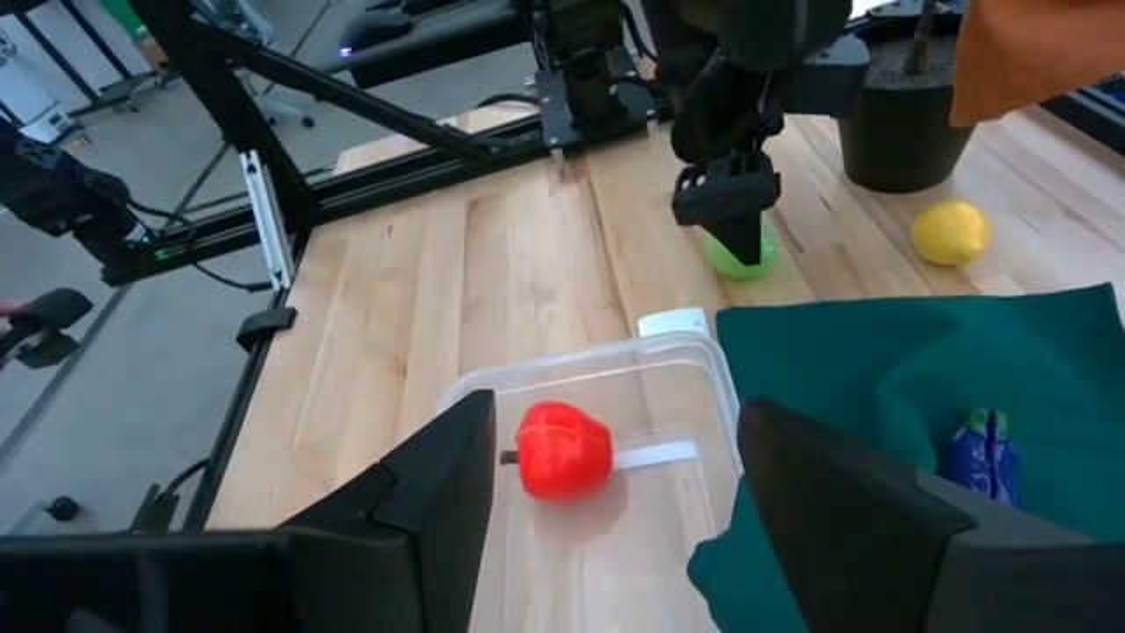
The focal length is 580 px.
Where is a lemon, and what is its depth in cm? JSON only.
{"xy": [950, 231], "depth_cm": 37.9}
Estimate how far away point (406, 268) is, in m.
0.57
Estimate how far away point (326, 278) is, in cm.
59.9
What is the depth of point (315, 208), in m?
0.67
